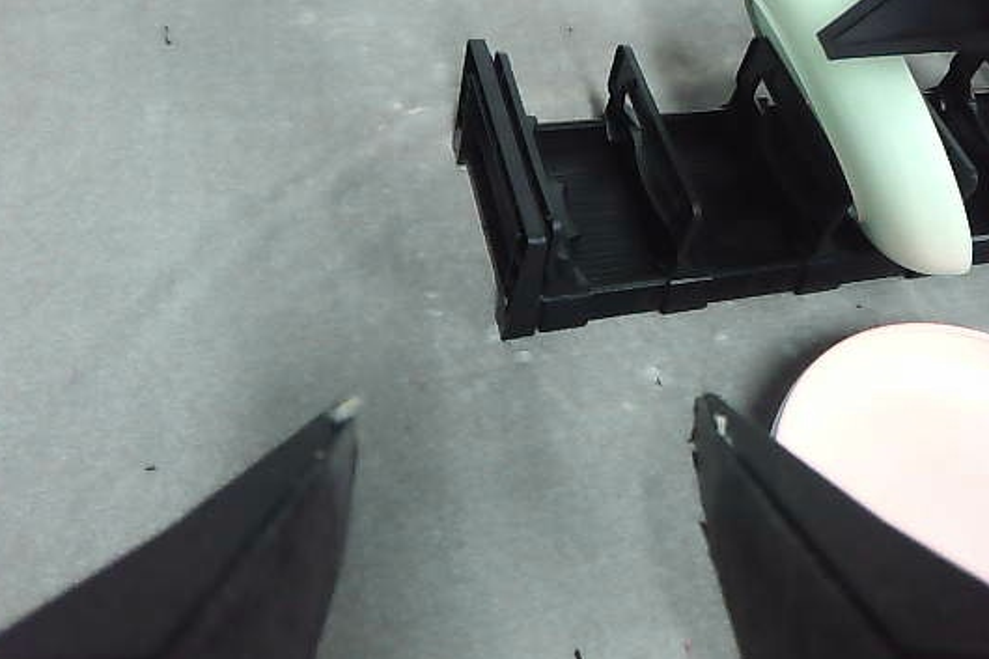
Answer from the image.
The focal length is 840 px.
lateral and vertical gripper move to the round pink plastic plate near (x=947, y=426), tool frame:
19.7 cm right and 16.0 cm down
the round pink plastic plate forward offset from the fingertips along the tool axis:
23.8 cm
